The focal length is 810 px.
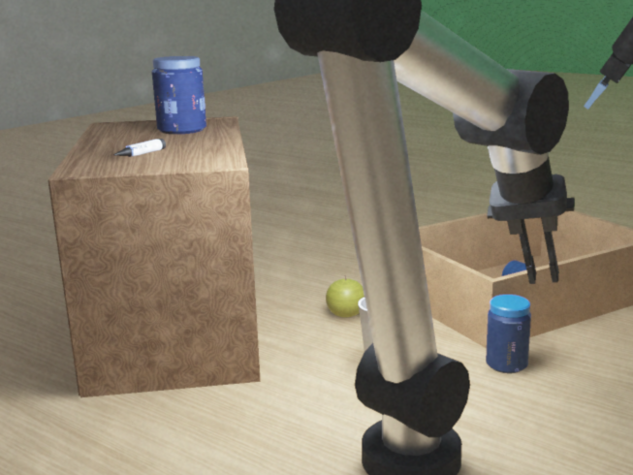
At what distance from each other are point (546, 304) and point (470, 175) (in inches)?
43.56

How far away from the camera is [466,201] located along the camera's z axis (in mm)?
2162

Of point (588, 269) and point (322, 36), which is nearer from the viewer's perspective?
point (322, 36)

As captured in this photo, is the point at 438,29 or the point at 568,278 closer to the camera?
the point at 438,29

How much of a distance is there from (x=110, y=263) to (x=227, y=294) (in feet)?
0.559

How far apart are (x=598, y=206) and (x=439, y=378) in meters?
1.307

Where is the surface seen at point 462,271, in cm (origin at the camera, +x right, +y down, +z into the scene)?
(24.4, 5.7, 134.5)

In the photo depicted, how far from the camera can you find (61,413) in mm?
1171

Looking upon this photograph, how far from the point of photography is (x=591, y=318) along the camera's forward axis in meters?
1.424

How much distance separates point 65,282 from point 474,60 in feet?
2.124

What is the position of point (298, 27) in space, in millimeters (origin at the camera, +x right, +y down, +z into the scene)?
(-17, -199, 775)

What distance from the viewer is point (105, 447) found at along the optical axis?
3.553ft

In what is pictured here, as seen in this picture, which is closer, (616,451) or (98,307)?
(616,451)

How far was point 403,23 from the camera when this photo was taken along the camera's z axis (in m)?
0.765

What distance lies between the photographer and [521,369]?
4.055 ft

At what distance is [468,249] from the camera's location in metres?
1.629

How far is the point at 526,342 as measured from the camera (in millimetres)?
1228

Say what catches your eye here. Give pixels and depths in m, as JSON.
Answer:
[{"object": "jar", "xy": [508, 333], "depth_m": 1.214}, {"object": "marker", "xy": [142, 148], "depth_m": 1.244}]
